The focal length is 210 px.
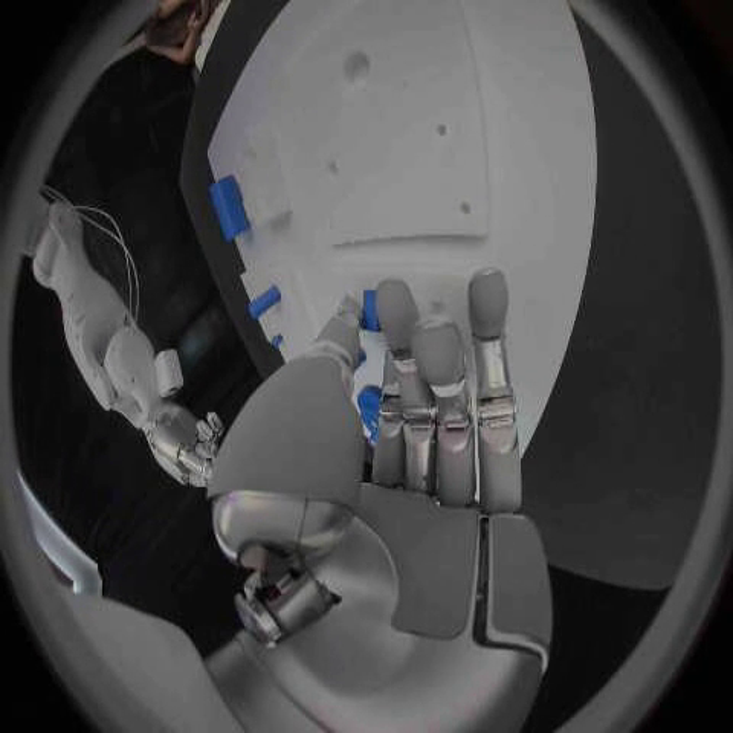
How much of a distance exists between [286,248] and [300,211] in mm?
45

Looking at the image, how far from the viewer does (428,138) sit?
7.2cm

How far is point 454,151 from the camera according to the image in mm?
70

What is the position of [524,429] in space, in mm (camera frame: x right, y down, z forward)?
(116, 38, 128)

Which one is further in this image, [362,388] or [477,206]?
[362,388]

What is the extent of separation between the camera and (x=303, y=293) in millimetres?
204

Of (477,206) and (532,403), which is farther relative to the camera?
(532,403)

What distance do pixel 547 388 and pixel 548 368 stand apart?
0.01 metres

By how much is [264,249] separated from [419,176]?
19.7 centimetres

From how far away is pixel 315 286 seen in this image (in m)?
0.19

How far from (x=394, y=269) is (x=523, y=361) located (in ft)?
0.30

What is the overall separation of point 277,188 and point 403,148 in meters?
0.12

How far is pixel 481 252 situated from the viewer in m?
0.09

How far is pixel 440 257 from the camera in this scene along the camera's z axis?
0.11m

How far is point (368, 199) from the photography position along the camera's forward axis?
0.353 feet

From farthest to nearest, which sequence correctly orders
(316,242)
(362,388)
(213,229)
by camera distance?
(213,229)
(362,388)
(316,242)

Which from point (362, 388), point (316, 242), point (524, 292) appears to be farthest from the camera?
point (362, 388)

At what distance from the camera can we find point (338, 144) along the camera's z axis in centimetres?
9.7

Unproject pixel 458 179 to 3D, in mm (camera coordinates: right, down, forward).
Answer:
(41, -70, 76)

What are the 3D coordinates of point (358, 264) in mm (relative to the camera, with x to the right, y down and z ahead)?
(-9, -59, 144)

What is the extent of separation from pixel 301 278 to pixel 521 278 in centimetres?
18.3

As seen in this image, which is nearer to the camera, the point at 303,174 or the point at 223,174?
the point at 303,174

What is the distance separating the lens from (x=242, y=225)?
0.19 m
